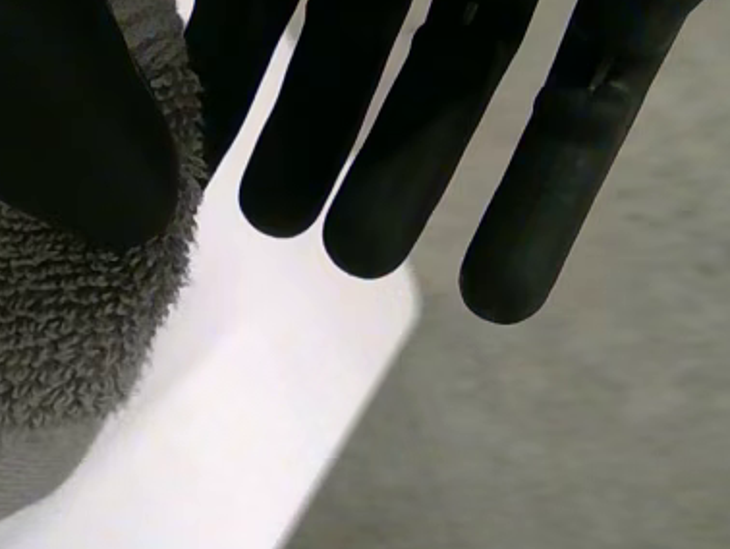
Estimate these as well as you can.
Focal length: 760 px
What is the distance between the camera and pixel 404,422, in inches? Maybe 33.7 in.
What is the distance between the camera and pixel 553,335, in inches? Maybe 29.9 in.
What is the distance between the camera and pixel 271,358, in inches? Maybe 20.3 in.
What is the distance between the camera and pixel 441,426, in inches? Maybe 33.2 in.
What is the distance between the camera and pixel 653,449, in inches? Maybe 30.4 in.
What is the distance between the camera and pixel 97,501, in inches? Maybe 13.9 in.
